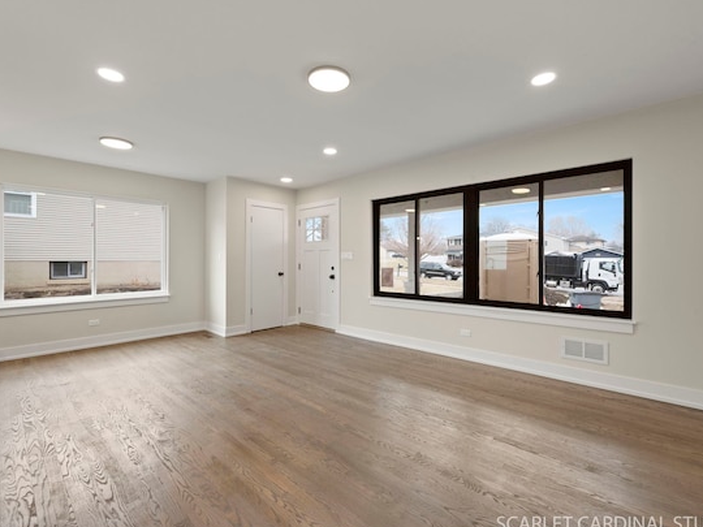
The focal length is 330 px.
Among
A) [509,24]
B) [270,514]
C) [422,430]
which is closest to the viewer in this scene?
[270,514]

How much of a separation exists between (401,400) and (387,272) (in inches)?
95.0

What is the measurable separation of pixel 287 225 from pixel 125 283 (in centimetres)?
275

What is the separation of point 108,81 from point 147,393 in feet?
8.74

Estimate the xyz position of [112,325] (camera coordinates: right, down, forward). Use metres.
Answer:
(-3.54, 0.92, 4.87)

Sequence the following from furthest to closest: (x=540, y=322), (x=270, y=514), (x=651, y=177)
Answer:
(x=540, y=322), (x=651, y=177), (x=270, y=514)

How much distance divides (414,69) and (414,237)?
2668mm

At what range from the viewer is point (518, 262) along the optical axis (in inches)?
152

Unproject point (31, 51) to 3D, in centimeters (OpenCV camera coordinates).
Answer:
(-208, -138, 212)

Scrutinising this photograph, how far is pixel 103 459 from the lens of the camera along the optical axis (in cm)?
205

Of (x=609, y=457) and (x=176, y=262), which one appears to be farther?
(x=176, y=262)

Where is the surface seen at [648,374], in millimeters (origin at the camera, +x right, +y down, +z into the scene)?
(2660, 988, 3009)

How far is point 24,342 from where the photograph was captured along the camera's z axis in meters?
4.16

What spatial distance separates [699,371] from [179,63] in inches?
186

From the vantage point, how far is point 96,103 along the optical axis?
2838 mm

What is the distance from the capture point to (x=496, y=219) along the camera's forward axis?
4.02 m

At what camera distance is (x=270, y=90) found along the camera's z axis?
266cm

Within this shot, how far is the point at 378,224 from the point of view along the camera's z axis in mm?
5184

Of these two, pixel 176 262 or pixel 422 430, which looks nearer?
pixel 422 430

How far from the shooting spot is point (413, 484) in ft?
6.06

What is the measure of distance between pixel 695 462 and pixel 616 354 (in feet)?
3.99

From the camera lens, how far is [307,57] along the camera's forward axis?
2.24 meters
